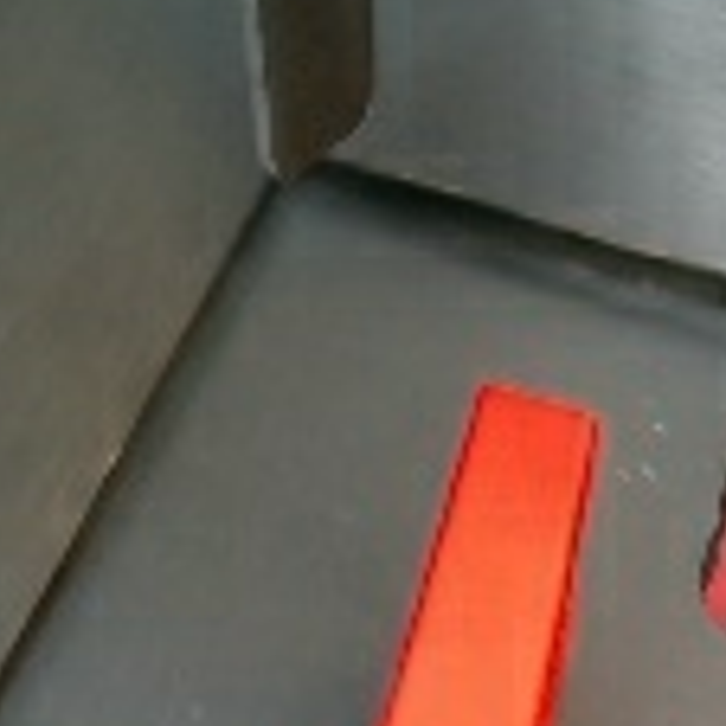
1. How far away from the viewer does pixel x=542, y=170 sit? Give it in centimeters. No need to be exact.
31
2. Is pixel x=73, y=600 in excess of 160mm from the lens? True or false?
true
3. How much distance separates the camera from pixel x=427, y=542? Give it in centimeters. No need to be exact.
26
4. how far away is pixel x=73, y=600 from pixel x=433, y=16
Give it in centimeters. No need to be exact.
17
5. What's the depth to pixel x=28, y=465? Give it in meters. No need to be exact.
0.25
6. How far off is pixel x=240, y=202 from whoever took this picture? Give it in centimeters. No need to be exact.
31
